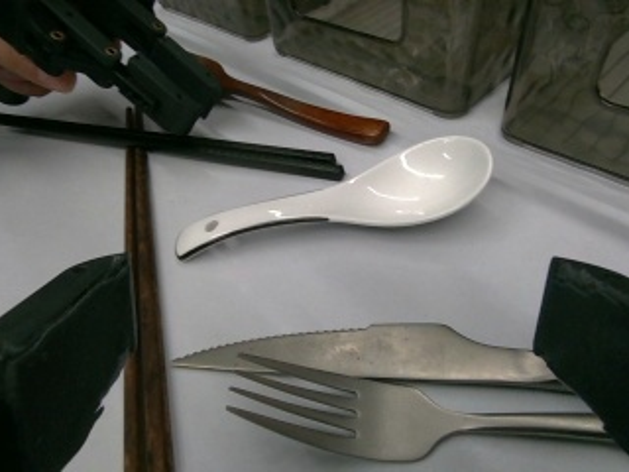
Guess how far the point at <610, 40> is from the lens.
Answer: 6.1 inches
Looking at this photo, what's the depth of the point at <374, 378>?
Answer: 5.4 inches
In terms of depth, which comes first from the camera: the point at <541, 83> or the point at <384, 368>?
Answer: the point at <384, 368>
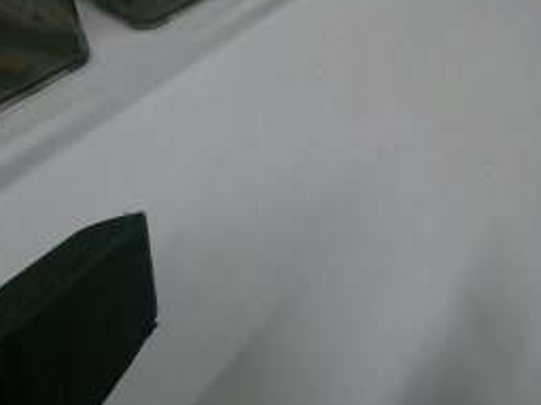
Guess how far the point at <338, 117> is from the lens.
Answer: 7.0 inches
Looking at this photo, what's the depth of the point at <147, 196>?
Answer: 6.1 inches
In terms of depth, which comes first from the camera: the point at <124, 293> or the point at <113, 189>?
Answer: the point at <124, 293>
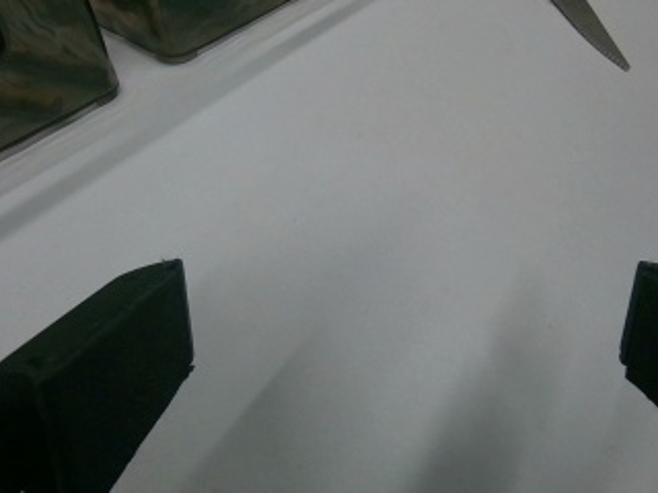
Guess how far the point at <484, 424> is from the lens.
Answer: 4.6 inches
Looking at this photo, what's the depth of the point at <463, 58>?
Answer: 8.6 inches
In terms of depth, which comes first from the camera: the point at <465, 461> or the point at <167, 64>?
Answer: the point at <465, 461>
